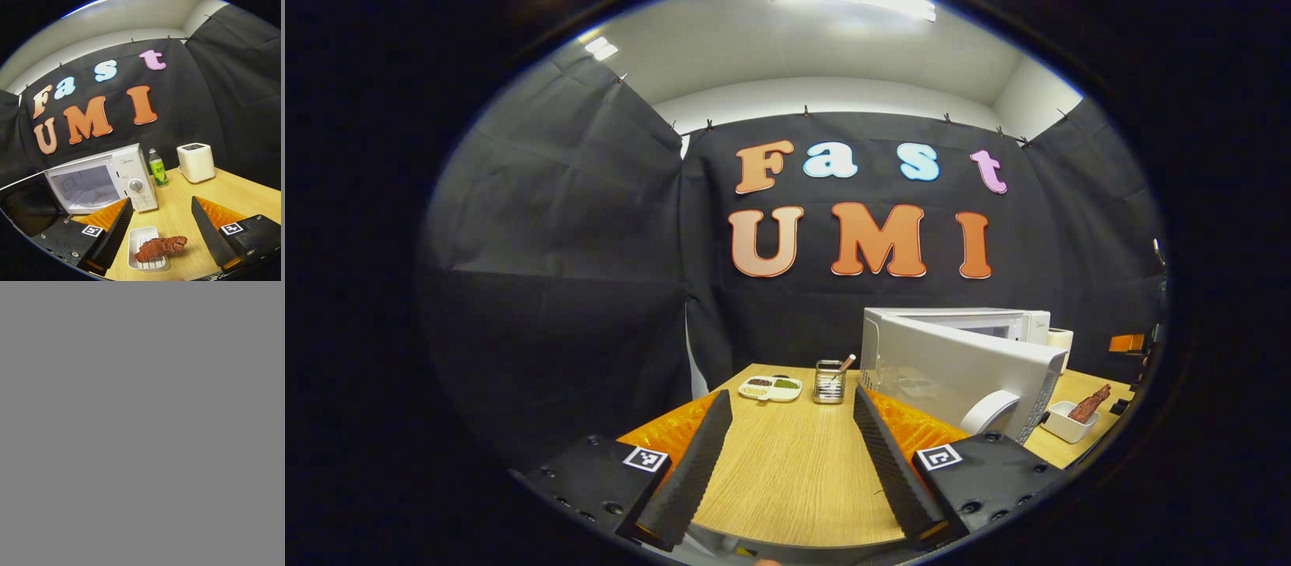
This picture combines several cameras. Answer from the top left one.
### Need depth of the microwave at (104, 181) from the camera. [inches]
Estimated at 23.8 inches.

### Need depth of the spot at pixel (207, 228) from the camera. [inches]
Estimated at 2.9 inches.

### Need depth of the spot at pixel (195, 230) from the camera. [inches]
Estimated at 8.4 inches.

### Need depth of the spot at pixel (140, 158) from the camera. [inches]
Estimated at 13.7 inches.

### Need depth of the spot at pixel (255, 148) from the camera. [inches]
Estimated at 20.8 inches.

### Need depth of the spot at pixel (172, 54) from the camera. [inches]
Estimated at 31.5 inches.

